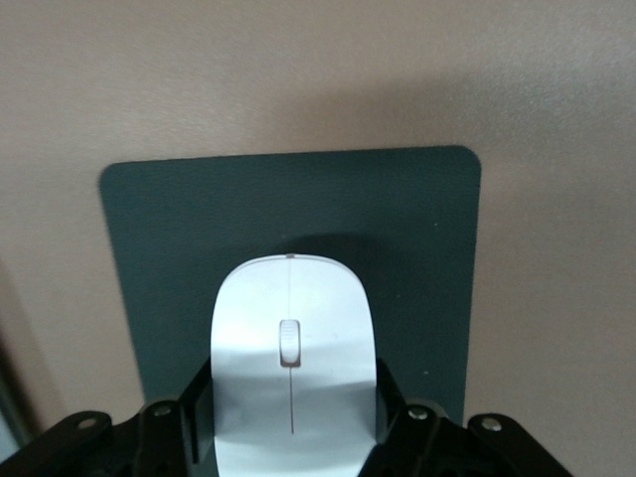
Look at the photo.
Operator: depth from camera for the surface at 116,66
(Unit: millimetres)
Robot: 153
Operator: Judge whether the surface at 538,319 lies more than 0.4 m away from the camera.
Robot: no
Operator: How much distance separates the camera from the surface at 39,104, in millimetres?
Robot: 158
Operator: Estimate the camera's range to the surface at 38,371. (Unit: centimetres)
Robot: 19.4
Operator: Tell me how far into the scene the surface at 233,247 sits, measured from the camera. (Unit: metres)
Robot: 0.172
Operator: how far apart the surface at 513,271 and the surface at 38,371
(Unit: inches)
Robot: 9.4
